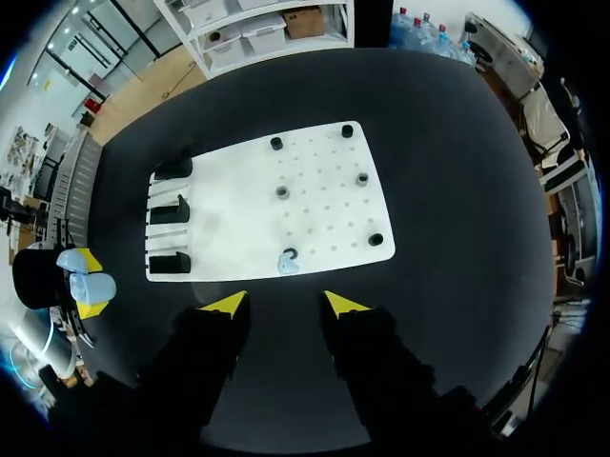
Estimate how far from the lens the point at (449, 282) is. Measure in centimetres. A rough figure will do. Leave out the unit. 16
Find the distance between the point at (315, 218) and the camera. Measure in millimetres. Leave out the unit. 193
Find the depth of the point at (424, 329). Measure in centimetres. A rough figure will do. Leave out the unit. 16
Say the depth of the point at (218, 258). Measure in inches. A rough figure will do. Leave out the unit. 8
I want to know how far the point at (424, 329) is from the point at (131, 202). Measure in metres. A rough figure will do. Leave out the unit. 0.44
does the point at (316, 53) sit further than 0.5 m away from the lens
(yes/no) no
